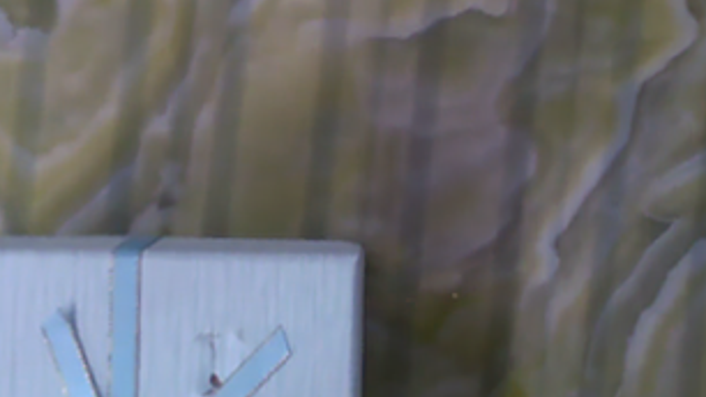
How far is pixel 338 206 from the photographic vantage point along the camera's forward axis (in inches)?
16.63

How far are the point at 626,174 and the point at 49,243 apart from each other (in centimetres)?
22.3

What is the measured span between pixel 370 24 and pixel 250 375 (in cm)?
15.1

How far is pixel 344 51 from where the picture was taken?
0.42 m

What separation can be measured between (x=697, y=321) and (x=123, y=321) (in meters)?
0.23

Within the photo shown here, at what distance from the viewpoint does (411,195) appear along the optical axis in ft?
1.38

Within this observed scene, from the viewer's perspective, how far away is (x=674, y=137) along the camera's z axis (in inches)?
16.43

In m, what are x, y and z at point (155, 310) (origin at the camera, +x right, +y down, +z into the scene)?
(-0.065, 0.037, 0.351)

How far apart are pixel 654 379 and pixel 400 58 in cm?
16.6

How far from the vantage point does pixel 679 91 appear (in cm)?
41.7

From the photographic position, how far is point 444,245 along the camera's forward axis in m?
0.42

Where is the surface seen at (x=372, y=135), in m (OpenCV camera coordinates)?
(0.008, -0.026, 0.421)

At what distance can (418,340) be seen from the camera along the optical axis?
424 mm

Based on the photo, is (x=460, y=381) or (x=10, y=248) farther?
(x=460, y=381)

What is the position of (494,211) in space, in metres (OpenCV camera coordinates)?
(0.058, 0.005, 0.420)

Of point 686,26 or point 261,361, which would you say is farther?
point 686,26

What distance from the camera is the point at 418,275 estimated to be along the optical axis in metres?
0.42

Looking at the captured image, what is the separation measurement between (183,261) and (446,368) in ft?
0.42

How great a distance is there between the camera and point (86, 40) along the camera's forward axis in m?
0.42

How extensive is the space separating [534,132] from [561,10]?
51mm

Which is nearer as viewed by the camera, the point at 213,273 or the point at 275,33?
the point at 213,273
